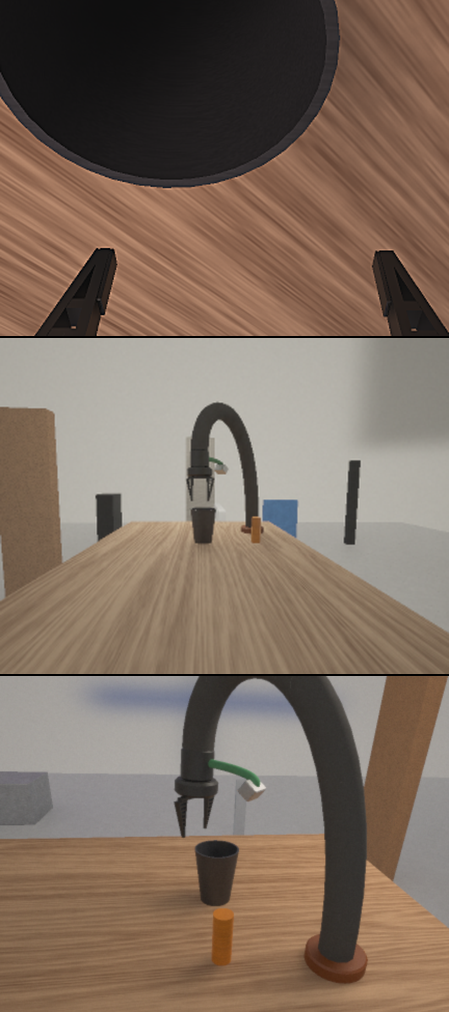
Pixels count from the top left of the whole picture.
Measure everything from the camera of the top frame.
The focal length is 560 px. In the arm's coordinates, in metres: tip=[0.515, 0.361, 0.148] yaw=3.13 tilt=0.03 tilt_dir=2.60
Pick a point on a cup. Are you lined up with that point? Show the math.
Cup: pixel (158, 19)
Spot straight below the gripper: (238, 12)
Error right in the picture ≈ -0.030 m
Error up in the picture ≈ 0.011 m
Picture right, in the arm's axes = (cos(yaw), sin(yaw)) = (cos(3.13), sin(3.13)) = (-1.000, 0.012)
Picture up, in the arm's axes = (-sin(yaw), cos(yaw)) = (-0.012, -1.000)
Move = error right × picture right + error up × picture up = -0.030 × (-1.000, 0.012) + 0.011 × (-0.012, -1.000) = (0.030, -0.011) m
Target = tip + move = (0.515, 0.361) + (0.030, -0.011) = (0.545, 0.350) m
Length of the move = √(0.030² + (-0.011)²) = 0.032 m
Lined up (within 0.02 m)? 0.032 ≥ 0.02, so no
